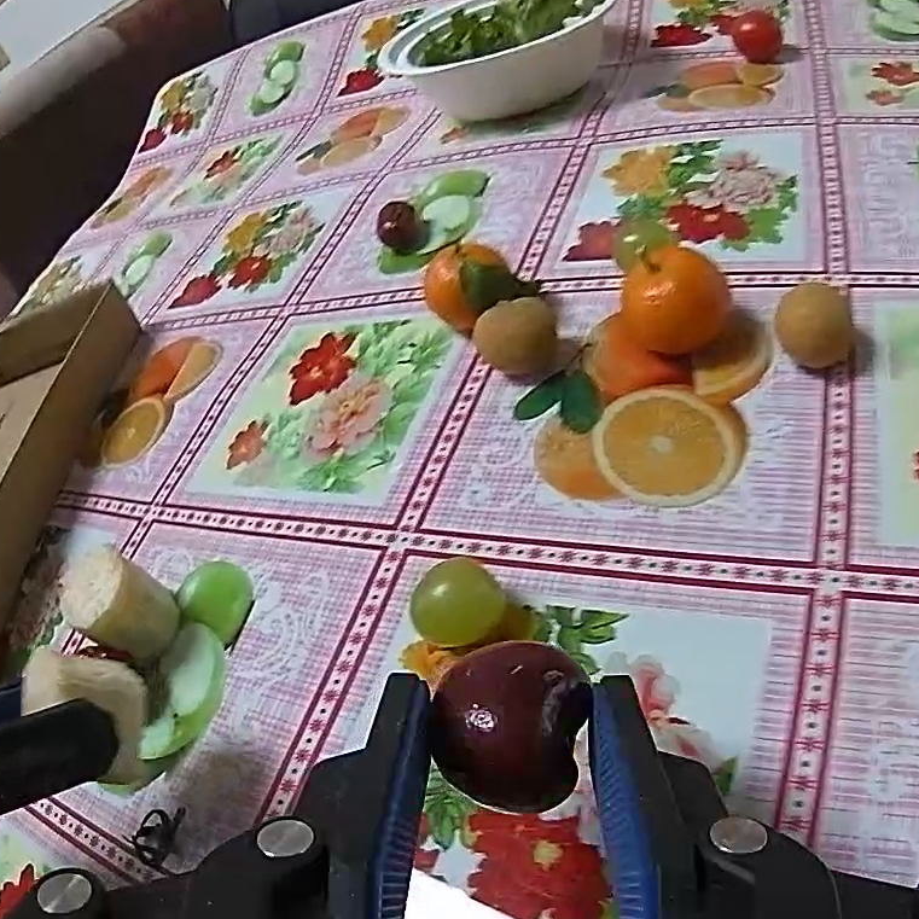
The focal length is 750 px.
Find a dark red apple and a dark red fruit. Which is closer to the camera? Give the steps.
Dark red apple: at (515, 707), depth ~ 11.7 cm
Dark red fruit: at (400, 227), depth ~ 32.9 cm
Compare the depths: 11.7 < 32.9
Closer: dark red apple
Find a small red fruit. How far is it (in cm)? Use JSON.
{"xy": [756, 36], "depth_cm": 35.4}
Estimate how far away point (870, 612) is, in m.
0.162
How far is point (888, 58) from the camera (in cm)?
33.5
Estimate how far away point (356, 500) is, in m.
0.242
